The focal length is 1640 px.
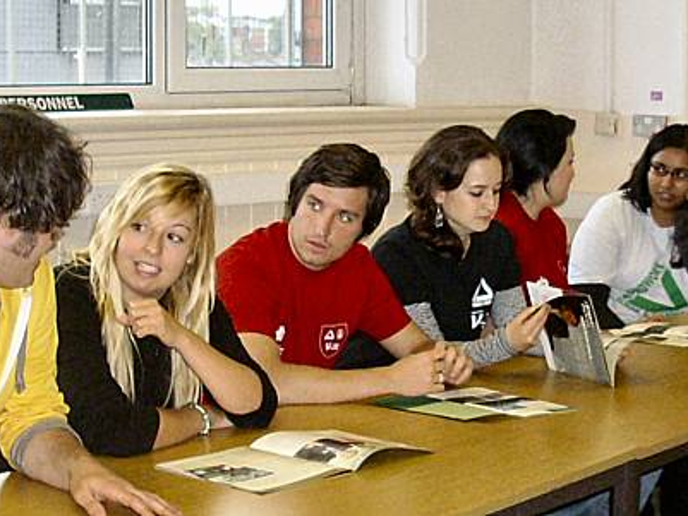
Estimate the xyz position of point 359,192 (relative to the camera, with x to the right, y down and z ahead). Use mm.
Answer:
(32, -136, 3408)

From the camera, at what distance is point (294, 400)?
3.15m

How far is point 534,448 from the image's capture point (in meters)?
2.80

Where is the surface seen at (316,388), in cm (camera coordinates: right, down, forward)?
(-5, 25, 317)

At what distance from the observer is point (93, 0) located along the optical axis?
4980 millimetres

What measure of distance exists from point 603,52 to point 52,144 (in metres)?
4.06

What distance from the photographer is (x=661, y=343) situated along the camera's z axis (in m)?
3.94

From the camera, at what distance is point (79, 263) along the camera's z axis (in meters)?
2.86

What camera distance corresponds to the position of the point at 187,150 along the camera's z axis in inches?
195

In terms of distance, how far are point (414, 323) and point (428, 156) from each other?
1.37 feet

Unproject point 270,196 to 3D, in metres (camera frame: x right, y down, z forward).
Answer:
(-0.23, -0.19, 5.10)

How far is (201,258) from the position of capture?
289cm

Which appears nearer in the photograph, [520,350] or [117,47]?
[520,350]

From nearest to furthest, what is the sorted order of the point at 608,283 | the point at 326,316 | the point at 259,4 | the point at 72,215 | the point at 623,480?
the point at 72,215
the point at 623,480
the point at 326,316
the point at 608,283
the point at 259,4

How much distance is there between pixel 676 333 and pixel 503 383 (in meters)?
0.80

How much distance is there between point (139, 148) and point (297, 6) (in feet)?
3.57

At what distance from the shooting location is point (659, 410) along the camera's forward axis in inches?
125

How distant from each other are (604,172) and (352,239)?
9.32 feet

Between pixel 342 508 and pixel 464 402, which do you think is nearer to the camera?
pixel 342 508

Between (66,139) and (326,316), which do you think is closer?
(66,139)

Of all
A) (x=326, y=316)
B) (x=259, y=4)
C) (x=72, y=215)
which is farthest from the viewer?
(x=259, y=4)

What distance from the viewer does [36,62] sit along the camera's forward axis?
16.0 feet

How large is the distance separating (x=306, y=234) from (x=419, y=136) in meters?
2.34
